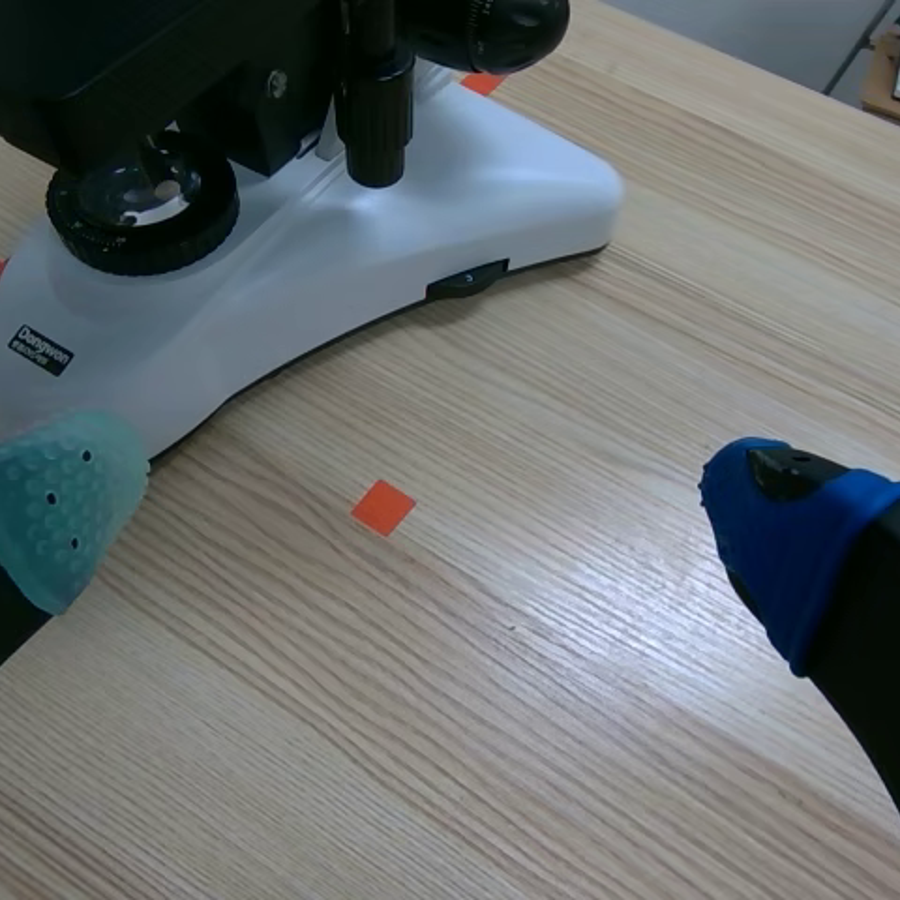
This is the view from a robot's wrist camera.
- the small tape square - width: 1.9 cm
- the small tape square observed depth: 29.9 cm
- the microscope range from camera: 29.2 cm
